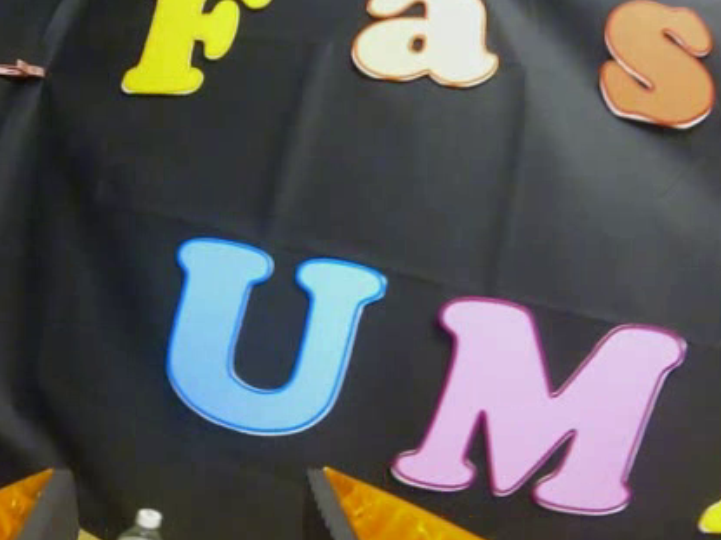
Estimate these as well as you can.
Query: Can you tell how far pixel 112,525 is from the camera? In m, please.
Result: Pixel 112,525 has a depth from the camera of 0.817 meters.
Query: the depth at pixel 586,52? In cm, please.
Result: The z-distance from the camera to pixel 586,52 is 77.0 centimeters.
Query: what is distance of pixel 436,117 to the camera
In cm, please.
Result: Relative to the camera, pixel 436,117 sits at a depth of 81.1 centimeters.
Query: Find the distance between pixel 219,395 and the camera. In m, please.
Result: The depth of pixel 219,395 is 0.810 meters.
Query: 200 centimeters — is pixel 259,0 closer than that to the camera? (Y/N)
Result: Y.
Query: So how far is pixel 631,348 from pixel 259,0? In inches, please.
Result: The distance of pixel 631,348 from pixel 259,0 is about 35.2 inches.
